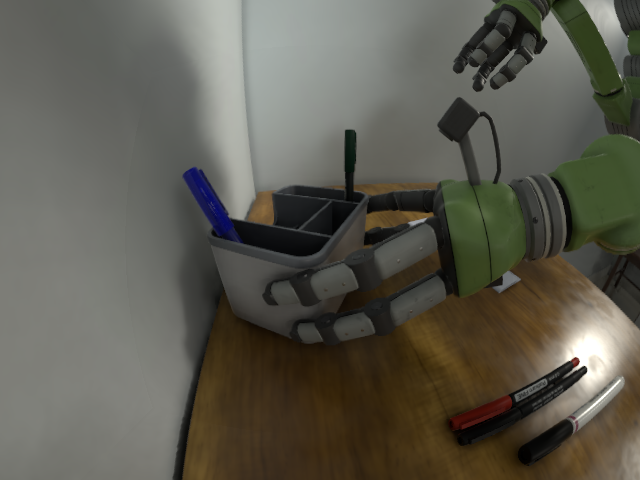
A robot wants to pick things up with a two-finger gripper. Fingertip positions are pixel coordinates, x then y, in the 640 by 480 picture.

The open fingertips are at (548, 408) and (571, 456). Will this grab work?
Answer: Yes

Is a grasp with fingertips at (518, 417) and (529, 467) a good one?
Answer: No

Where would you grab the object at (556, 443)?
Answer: [[557, 408], [567, 454]]

